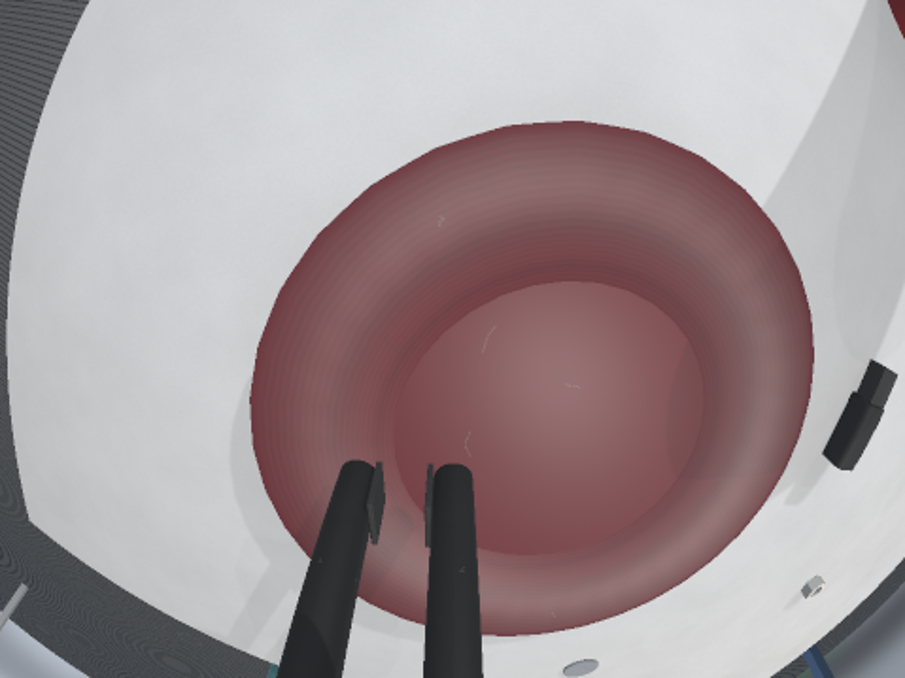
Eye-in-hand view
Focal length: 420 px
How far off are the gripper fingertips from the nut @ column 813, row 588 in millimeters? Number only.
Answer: 284
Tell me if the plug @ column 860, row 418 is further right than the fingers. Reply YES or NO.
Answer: YES
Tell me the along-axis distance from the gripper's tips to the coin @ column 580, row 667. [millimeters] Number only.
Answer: 16
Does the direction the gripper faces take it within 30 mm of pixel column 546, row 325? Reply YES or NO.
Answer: NO
